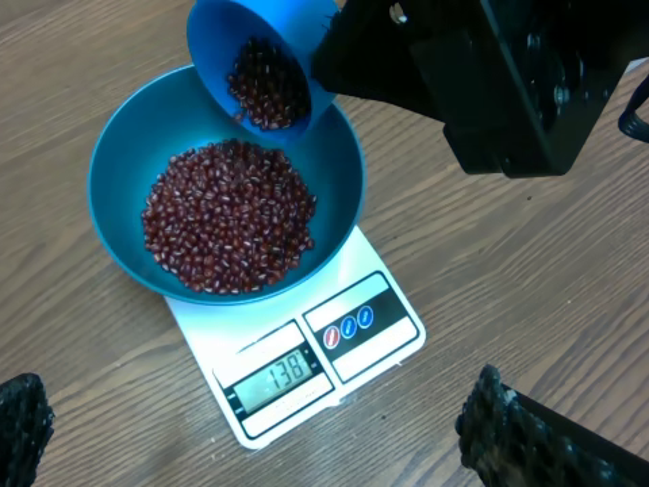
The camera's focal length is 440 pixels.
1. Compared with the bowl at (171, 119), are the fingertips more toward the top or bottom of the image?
The fingertips are nearer the bottom of the image than the bowl at (171, 119).
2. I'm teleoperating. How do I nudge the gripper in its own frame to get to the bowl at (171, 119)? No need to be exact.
Roughly 66 mm left, 14 mm up and 251 mm forward.
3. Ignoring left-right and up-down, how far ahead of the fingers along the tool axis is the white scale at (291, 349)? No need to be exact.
173 mm.
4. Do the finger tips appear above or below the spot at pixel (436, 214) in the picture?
In the picture, the finger tips are below the spot at pixel (436, 214).
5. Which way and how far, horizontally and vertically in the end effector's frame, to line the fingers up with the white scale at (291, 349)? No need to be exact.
To center the white scale at (291, 349) on the tool axis, the gripper moves 19 mm right and 129 mm down.
